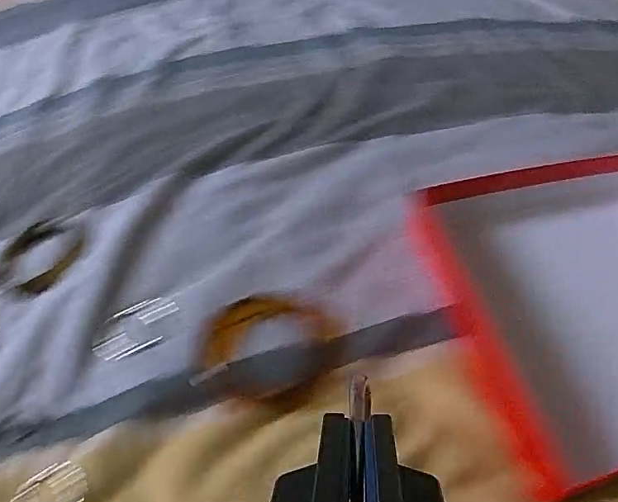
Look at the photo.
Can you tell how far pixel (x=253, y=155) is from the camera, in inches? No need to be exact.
16 in
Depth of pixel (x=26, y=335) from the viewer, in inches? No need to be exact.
12 in
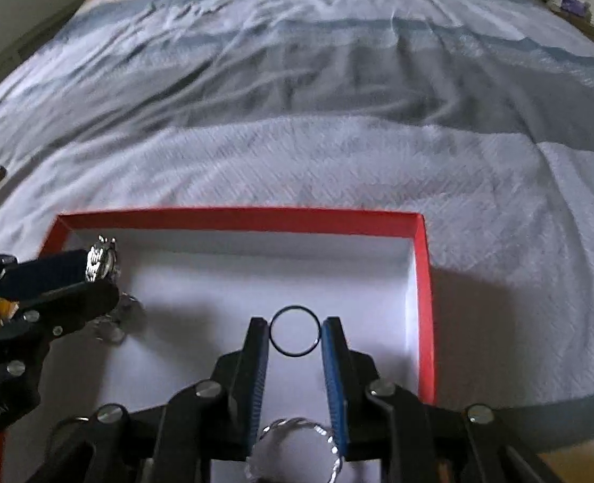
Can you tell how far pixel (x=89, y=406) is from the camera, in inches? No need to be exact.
5 in
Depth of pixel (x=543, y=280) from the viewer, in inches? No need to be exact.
5 in
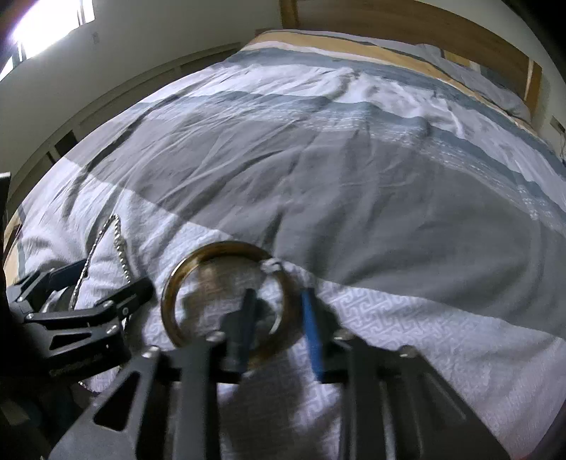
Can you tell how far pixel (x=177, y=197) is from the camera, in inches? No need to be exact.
6 in
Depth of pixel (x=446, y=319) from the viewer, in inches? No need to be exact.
3 in
